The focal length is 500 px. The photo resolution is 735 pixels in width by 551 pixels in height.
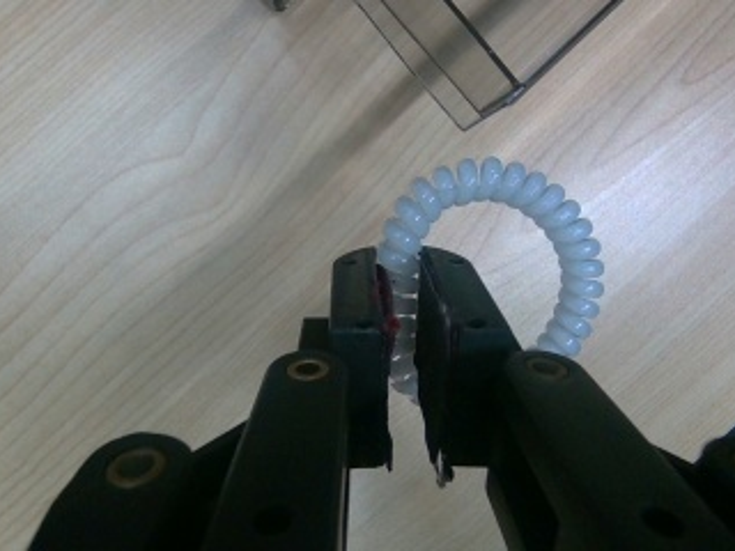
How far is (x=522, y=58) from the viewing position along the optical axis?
0.206 meters

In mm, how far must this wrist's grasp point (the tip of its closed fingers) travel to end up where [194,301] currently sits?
119

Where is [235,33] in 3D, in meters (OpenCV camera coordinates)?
(-0.053, -0.098, 0.199)

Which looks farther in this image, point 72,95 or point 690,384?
point 690,384

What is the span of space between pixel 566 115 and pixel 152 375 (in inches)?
7.99

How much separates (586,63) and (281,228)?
143 millimetres

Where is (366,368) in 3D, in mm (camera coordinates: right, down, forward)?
(0, 15, 80)

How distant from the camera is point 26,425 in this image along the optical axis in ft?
0.667

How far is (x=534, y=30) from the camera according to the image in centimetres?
20.6

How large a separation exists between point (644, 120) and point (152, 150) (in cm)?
20.3

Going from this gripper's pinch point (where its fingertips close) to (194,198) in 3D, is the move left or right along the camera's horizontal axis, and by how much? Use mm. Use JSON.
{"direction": "left", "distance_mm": 77}

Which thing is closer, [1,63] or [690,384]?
[1,63]

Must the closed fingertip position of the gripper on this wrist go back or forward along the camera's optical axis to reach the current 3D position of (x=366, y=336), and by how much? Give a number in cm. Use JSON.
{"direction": "back", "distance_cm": 3.4}

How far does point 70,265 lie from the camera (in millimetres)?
200

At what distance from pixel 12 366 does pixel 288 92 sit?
6.33 inches

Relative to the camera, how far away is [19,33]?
0.636 ft

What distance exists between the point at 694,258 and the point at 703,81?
0.074 m

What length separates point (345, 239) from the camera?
206 mm

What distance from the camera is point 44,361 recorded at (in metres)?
0.202

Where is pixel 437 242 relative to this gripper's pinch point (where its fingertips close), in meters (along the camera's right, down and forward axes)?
(0.023, -0.021, 0.094)

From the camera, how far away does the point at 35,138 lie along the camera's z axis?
196 mm

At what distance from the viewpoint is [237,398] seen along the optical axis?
0.681ft

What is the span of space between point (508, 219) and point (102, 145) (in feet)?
0.556

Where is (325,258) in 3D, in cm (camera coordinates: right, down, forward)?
(-1.8, -0.7, 20.6)
